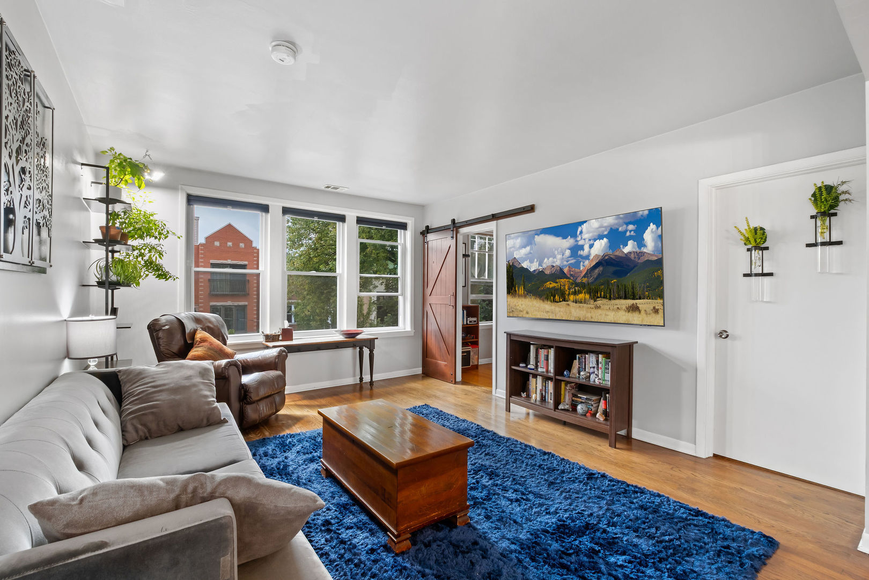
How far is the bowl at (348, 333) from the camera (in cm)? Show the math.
Edge pixels: (337, 332), (364, 331)
Real size ≈ 34.4 cm
Size in pixels = √((364 - 337)² + (332 - 331)²) = 27 px
Focal length ≈ 390 px
Depth = focal length × real size / size in pixels = 390 × 34.4 / 27 = 496.9 cm
